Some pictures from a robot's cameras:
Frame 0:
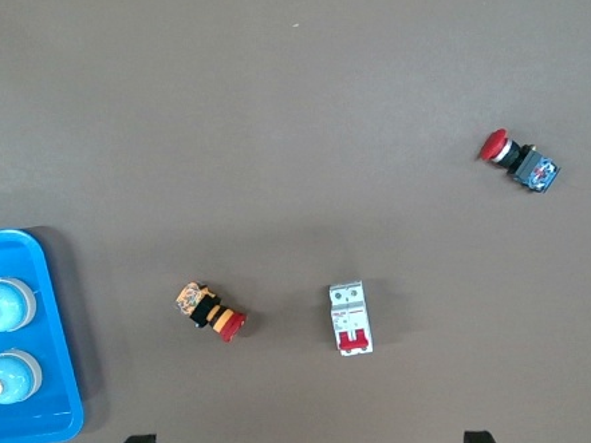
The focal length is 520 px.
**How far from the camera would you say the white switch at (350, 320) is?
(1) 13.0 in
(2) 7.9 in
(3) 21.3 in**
(3) 21.3 in

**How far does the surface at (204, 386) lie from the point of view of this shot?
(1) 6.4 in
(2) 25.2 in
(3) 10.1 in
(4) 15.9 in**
(2) 25.2 in

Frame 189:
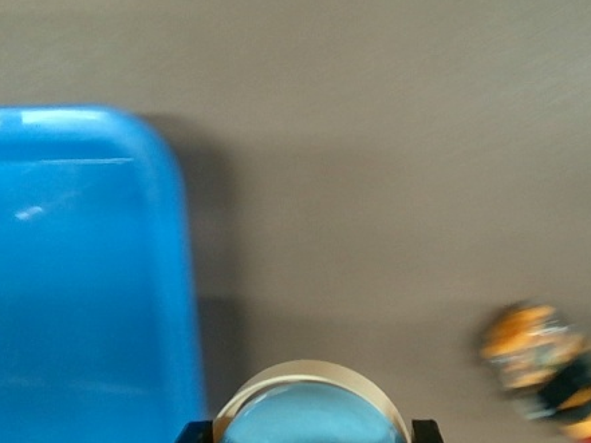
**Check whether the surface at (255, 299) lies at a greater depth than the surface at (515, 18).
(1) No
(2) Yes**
(2) Yes

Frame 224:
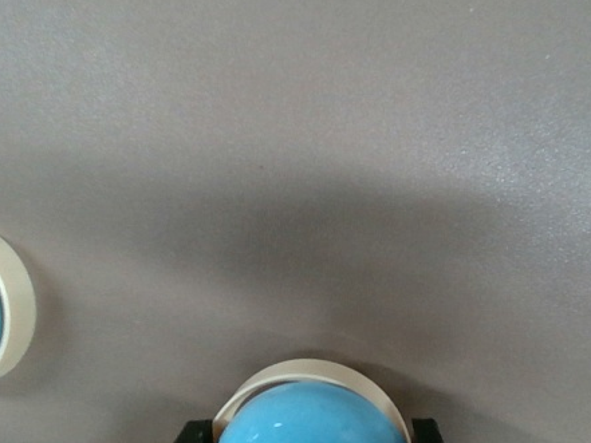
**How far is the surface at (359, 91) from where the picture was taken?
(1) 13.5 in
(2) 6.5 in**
(2) 6.5 in

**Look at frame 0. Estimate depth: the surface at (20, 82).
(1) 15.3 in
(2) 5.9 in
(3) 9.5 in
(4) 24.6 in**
(4) 24.6 in

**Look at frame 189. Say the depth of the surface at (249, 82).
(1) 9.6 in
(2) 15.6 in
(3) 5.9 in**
(1) 9.6 in

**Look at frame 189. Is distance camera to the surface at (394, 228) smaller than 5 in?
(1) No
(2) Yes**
(1) No

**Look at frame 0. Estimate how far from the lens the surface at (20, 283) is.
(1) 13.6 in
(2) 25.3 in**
(2) 25.3 in

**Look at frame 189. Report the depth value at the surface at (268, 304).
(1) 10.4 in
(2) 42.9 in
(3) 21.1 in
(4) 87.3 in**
(1) 10.4 in

